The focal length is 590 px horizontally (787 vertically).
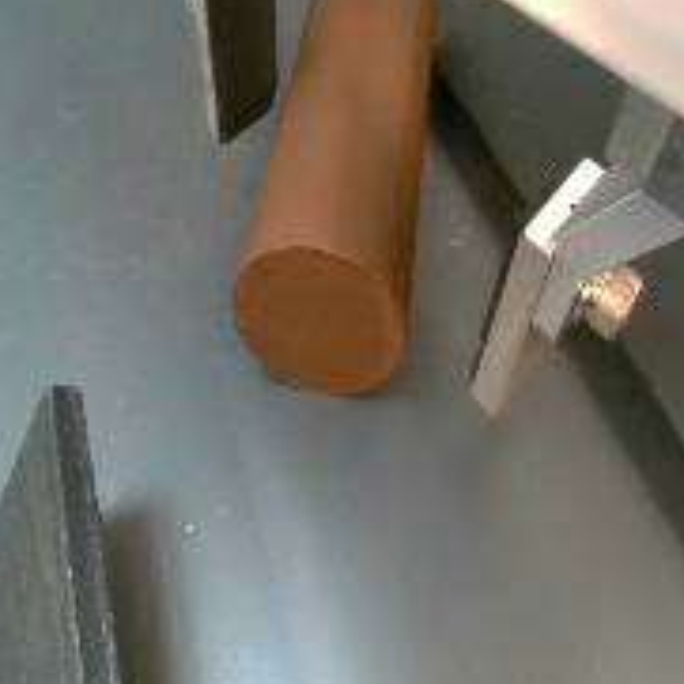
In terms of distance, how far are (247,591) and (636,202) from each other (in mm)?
94

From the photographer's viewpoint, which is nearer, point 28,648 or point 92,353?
point 28,648

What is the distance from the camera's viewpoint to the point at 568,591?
129 mm

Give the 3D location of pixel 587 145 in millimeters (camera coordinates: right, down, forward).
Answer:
(65, -39, 158)

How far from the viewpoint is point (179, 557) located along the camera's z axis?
0.131 m

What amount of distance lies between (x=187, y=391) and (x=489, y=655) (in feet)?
0.280

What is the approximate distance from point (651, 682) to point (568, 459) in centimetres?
3.9

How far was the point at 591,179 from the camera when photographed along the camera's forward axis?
0.365 ft

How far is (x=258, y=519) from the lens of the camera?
0.136 meters

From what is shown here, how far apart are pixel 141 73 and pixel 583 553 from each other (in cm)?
18.5

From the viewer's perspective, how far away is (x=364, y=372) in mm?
142

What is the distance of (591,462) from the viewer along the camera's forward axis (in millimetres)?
143

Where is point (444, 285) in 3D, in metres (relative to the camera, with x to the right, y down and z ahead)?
(0.028, -0.012, 0.168)

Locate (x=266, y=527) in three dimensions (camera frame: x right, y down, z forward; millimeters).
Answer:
(-17, 32, 135)

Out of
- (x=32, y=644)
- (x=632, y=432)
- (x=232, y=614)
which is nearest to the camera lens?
(x=32, y=644)

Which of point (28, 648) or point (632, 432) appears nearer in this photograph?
point (28, 648)

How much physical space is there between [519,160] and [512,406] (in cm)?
5.5

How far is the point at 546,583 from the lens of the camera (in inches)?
5.09

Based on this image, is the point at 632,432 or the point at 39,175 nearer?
the point at 632,432

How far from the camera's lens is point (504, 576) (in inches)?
5.12

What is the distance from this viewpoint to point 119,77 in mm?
212

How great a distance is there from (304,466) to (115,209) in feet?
0.296

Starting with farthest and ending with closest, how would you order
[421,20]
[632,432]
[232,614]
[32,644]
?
1. [421,20]
2. [632,432]
3. [232,614]
4. [32,644]
